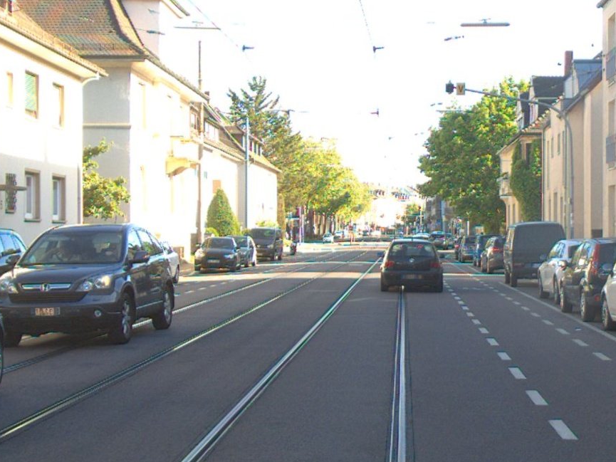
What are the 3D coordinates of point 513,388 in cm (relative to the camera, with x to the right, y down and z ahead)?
(209, 153, 1157)

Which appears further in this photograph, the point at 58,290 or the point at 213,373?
the point at 58,290

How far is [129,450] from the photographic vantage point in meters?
8.25

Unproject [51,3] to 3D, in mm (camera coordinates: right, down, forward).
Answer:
(-11018, -9361, 51059)

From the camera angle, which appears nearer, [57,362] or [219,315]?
[57,362]

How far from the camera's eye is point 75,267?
1624cm

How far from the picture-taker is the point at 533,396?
10962mm

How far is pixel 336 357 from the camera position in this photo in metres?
14.2

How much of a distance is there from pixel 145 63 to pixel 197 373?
36.7 meters

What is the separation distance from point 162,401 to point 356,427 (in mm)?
2145

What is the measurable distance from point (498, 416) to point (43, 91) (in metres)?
29.6

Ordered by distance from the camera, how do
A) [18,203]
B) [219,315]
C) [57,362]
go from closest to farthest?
[57,362], [219,315], [18,203]

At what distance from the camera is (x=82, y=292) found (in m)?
16.0

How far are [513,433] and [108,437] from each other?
3.07 m

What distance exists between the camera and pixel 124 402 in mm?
10512

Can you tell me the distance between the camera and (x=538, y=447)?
8295 millimetres

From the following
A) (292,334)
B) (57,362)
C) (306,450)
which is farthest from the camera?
(292,334)

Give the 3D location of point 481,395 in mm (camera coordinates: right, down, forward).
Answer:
(1681, 1518, 11027)

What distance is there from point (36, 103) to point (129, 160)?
40.3 ft

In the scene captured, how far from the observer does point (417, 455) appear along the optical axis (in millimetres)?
7913

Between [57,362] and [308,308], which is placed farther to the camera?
[308,308]

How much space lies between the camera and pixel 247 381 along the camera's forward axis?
473 inches

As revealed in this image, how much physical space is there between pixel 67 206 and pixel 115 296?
24.3m
